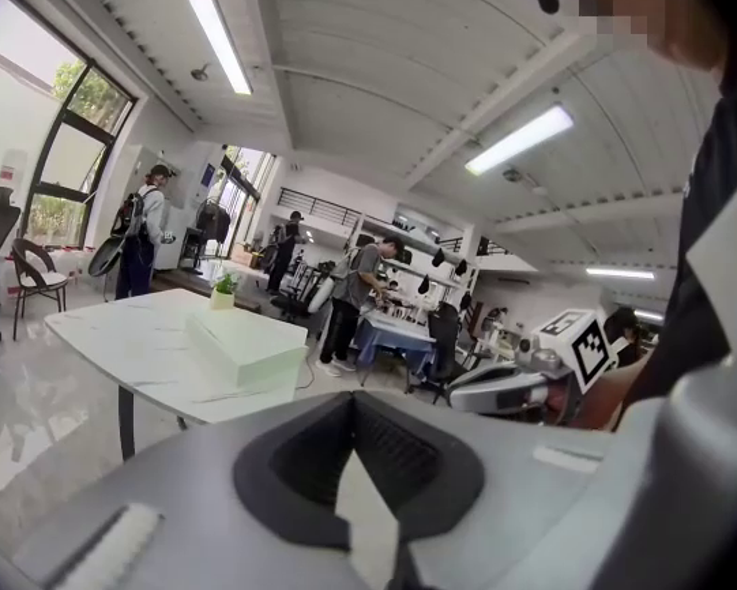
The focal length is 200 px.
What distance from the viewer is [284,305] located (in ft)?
8.357

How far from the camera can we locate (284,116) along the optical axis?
6.097 feet

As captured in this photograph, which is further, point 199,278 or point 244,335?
point 199,278

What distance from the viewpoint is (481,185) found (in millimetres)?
2610

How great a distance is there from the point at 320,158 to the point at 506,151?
8.431 ft

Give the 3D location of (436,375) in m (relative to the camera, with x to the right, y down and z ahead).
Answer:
(0.704, 0.817, 1.989)

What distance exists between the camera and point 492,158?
62.07 inches

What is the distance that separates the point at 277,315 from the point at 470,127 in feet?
10.977

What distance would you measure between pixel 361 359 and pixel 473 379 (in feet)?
6.148

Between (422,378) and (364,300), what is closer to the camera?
(364,300)

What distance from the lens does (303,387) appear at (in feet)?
5.475

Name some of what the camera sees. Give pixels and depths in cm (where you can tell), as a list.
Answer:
- table (126, 344)
- folder (247, 346): 46.1 cm

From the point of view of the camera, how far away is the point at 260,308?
290.1 cm

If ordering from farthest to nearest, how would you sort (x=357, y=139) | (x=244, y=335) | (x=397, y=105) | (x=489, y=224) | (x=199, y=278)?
(x=489, y=224) → (x=199, y=278) → (x=357, y=139) → (x=397, y=105) → (x=244, y=335)

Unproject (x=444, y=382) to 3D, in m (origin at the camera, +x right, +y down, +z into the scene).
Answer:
(0.893, 1.003, 2.225)

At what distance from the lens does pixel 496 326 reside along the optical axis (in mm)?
2977

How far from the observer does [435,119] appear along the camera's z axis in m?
1.707

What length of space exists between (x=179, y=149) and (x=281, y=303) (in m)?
3.238
